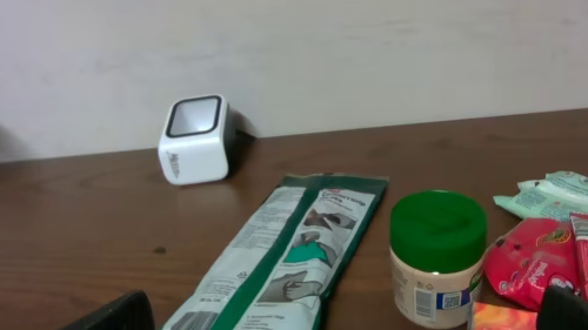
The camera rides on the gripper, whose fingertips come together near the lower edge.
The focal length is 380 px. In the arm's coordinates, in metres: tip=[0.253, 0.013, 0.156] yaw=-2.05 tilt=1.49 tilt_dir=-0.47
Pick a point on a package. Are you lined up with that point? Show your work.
Package: pixel (567, 193)
Spot straight below the gripper: below the image
Error right in the image ≈ 0.195 m
Error up in the image ≈ 0.242 m
Image right, in the arm's axes = (cos(yaw), sin(yaw)) = (cos(-2.05), sin(-2.05)) = (-0.461, -0.887)
Image up, in the arm's axes = (-sin(yaw), cos(yaw)) = (0.887, -0.461)
Move = error right × image right + error up × image up = 0.195 × (-0.461, -0.887) + 0.242 × (0.887, -0.461) = (0.125, -0.285) m
Target = tip + move = (0.253, 0.013) + (0.125, -0.285) = (0.378, -0.272) m
Length of the move = √(0.125² + (-0.285)²) = 0.311 m
Lined up (within 0.02 m)? 0.311 ≥ 0.02, so no
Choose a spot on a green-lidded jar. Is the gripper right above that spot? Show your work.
Green-lidded jar: pixel (439, 220)
Spot straight below the gripper: below the image
Error right in the image ≈ 0.056 m
Error up in the image ≈ 0.146 m
Image right, in the arm's axes = (cos(yaw), sin(yaw)) = (cos(-2.05), sin(-2.05)) = (-0.461, -0.887)
Image up, in the arm's axes = (-sin(yaw), cos(yaw)) = (0.887, -0.461)
Move = error right × image right + error up × image up = 0.056 × (-0.461, -0.887) + 0.146 × (0.887, -0.461) = (0.104, -0.117) m
Target = tip + move = (0.253, 0.013) + (0.104, -0.117) = (0.357, -0.104) m
Length of the move = √(0.104² + (-0.117)²) = 0.157 m
Lined up (within 0.02 m)? 0.157 ≥ 0.02, so no
